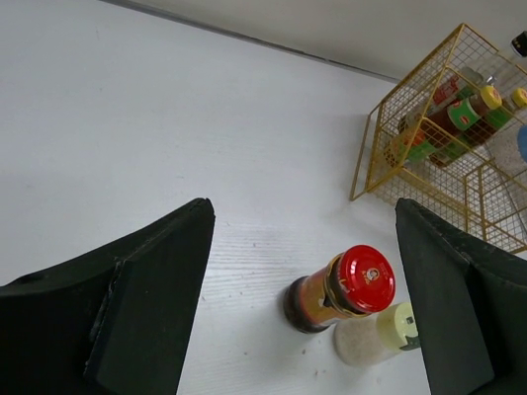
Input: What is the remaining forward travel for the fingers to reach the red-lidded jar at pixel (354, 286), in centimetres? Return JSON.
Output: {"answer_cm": 5.5}
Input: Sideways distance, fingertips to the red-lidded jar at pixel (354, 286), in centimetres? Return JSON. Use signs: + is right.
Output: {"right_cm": 3.9}
